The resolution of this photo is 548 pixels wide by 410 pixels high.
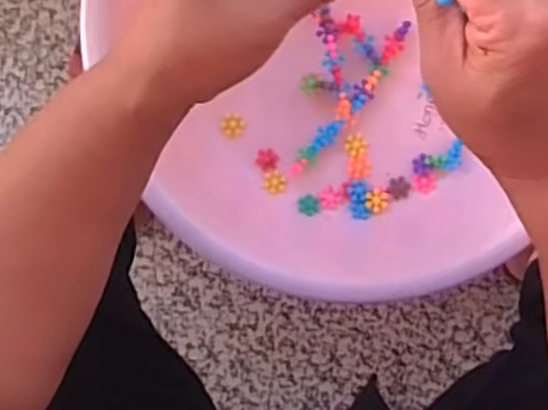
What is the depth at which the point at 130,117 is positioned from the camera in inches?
11.86

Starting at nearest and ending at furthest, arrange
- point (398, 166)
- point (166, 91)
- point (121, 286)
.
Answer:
point (166, 91) < point (121, 286) < point (398, 166)

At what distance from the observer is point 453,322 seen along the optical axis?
82.4 cm

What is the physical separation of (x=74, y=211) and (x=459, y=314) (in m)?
0.594

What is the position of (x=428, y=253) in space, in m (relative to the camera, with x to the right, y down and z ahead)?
(0.178, 0.056, 0.814)

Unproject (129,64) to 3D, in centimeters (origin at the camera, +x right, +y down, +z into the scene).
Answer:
(-5.9, -5.7, 29.4)

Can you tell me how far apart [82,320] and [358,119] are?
48.3 centimetres

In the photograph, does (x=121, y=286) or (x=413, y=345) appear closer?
(x=121, y=286)

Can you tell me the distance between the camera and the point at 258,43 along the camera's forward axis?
30.1cm

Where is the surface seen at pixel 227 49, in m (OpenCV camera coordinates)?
(-0.019, -0.065, 0.297)

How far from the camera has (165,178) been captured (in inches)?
31.41

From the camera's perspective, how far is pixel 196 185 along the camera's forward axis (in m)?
0.810

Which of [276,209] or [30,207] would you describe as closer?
[30,207]

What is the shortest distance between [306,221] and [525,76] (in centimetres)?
55.2

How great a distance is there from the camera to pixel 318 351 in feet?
2.771

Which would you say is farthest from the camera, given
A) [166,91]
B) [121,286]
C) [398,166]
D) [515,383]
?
[398,166]

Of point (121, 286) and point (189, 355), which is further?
point (189, 355)

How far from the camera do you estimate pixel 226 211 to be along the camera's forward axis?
2.683 ft

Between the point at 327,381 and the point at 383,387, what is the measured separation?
2.64 inches

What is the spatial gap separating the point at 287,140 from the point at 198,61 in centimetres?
51.3

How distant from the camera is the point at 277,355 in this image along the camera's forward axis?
33.48 inches

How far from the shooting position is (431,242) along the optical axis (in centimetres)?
81.1

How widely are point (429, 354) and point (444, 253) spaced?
12.5cm
